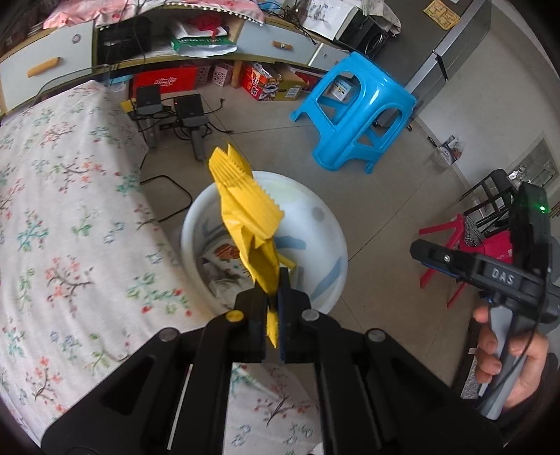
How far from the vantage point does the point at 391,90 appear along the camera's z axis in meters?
0.58

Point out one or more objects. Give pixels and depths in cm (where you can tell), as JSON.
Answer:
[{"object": "yellow crinkle-edged wrapper", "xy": [248, 213], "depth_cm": 8.2}, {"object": "floral cloth", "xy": [70, 228]}, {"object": "white trash bucket", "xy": [329, 224], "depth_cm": 26.5}, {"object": "blue plastic stool", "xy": [354, 108], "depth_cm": 67.7}]

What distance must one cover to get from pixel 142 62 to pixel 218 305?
792mm

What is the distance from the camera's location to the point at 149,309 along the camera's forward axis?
134 millimetres

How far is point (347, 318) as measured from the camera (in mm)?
554

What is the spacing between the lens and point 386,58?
40.04 inches

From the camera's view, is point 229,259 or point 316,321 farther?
point 229,259

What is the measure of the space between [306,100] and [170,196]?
0.73 metres

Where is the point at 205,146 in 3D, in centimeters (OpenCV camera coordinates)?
(-21.9, -24.3, 65.8)

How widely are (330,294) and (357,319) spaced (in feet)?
1.49

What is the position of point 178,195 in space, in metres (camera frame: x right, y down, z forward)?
(-0.252, -0.065, 0.540)

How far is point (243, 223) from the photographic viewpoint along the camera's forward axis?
0.08m

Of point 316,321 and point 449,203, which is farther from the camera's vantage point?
point 449,203

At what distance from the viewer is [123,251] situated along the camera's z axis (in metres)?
0.15

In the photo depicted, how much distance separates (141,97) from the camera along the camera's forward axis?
0.50m

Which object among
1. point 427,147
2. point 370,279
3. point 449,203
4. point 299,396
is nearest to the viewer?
point 299,396

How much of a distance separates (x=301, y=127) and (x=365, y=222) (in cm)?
52.1

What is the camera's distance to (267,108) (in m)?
0.92
